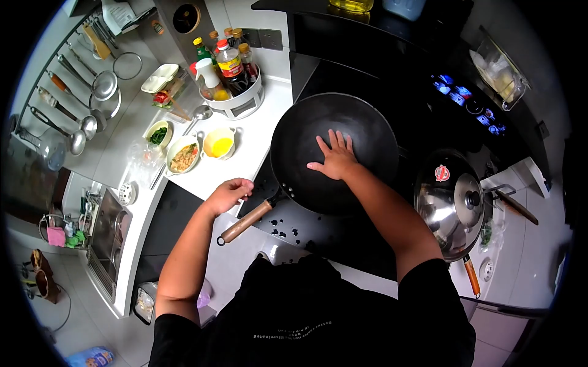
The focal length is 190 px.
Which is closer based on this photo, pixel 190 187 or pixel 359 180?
pixel 359 180

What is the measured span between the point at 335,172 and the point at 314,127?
204 millimetres

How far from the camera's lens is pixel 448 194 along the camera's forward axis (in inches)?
15.63

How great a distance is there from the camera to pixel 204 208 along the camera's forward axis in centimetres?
36.2

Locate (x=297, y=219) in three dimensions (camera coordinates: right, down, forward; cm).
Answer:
(2.2, 12.6, 62.8)

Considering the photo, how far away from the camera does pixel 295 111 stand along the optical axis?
535mm

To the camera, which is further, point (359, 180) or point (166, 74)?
point (166, 74)

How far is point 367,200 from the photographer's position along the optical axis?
373 millimetres

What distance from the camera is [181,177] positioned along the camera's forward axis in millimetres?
684

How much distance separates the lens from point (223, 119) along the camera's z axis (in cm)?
74.3

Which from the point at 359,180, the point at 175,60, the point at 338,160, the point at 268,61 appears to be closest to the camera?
the point at 359,180

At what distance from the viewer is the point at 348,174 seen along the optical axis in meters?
0.424

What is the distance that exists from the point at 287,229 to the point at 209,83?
56.9 centimetres

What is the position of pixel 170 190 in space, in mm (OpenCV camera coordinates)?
(-928, 64, 1240)

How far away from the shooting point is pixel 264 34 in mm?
518

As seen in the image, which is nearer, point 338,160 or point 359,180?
point 359,180

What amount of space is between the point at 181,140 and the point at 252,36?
51.9cm

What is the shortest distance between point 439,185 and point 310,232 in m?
0.435

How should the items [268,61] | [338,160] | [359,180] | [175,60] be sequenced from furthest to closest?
[268,61] > [175,60] > [338,160] > [359,180]

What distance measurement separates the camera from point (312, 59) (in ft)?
2.631

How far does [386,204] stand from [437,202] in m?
0.242

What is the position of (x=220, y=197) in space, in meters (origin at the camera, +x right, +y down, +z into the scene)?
(-0.151, 0.034, 0.387)

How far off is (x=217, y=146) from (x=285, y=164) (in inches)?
13.11
